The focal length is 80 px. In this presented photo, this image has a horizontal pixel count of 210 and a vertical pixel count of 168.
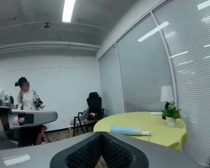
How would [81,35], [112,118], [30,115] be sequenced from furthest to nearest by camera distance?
[81,35]
[112,118]
[30,115]

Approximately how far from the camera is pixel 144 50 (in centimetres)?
130.3

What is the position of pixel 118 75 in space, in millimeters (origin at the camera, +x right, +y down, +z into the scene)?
(326, -197, 1961)

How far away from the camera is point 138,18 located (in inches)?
50.82

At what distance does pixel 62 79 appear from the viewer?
2.481 m

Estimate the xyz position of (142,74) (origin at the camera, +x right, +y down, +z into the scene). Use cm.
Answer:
(65.8, -16.7, 137.9)

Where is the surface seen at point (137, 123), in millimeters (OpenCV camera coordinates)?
(364, 427, 803)

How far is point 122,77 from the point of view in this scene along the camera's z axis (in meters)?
1.850

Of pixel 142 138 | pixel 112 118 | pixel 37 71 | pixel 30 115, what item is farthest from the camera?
pixel 37 71

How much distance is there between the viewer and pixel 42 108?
4.106 ft

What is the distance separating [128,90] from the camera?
1675 mm

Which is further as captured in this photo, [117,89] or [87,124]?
[87,124]

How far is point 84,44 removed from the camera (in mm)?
2455

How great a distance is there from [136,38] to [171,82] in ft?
3.339

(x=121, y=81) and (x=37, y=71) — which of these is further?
(x=37, y=71)

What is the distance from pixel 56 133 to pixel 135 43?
3132 millimetres

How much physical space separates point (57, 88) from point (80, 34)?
6.895 feet

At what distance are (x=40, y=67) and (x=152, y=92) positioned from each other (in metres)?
3.116

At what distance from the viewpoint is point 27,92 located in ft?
3.936

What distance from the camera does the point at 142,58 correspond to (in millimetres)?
1347

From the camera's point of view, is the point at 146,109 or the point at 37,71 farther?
the point at 37,71

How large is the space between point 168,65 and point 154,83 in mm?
350

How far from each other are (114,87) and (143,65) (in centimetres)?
97.8
